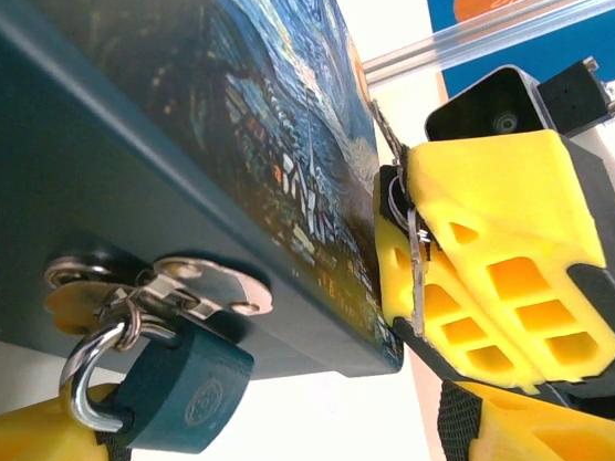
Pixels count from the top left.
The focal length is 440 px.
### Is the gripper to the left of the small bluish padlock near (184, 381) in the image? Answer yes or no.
no

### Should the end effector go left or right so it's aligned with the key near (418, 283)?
right

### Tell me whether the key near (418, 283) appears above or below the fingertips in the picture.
above

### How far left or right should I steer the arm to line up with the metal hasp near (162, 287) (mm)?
19 to the left

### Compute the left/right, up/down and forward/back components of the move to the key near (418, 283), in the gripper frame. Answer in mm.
29 to the right; 22 up; 13 forward

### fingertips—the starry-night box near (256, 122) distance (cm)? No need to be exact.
6

